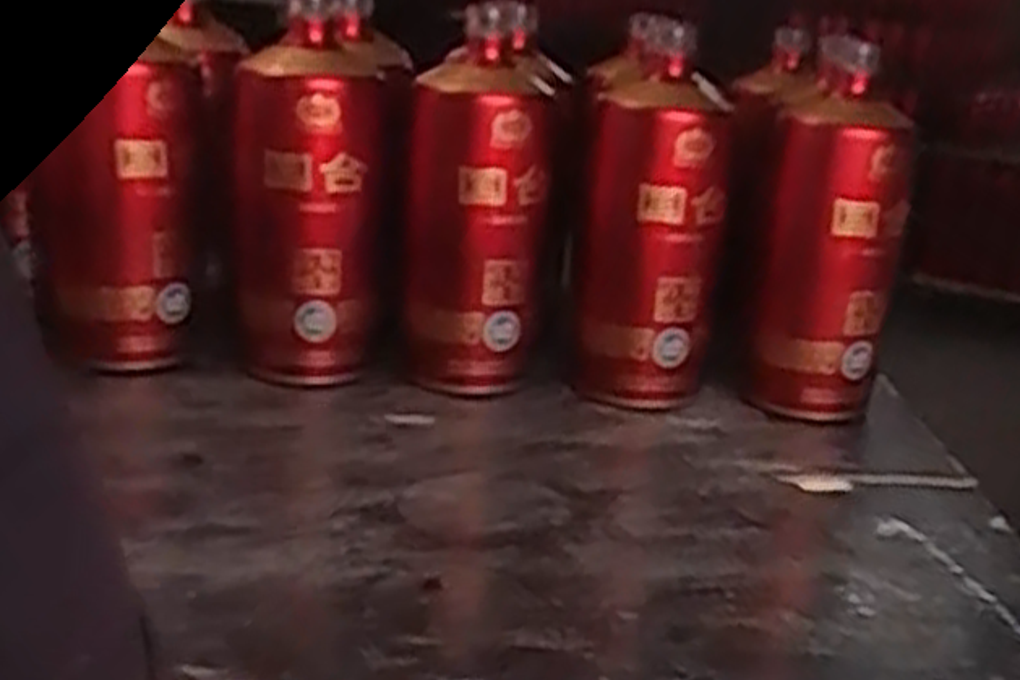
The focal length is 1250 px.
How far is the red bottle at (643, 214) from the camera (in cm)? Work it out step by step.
Edge pixels: (676, 20), (626, 408)
True span ≈ 22.7 cm
Apparent span = √((676 − 626)² + (408 − 20)²) = 391 px
Distance from the camera = focal length × true span ÷ apparent span = 1250 × 22.7 ÷ 391 = 72.6 cm
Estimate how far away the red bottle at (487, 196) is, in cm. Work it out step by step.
Edge pixels: (492, 1), (460, 396)
True span ≈ 22.6 cm
Apparent span = √((492 − 460)² + (396 − 1)²) = 396 px
Distance from the camera = focal length × true span ÷ apparent span = 1250 × 22.6 ÷ 396 = 71.3 cm
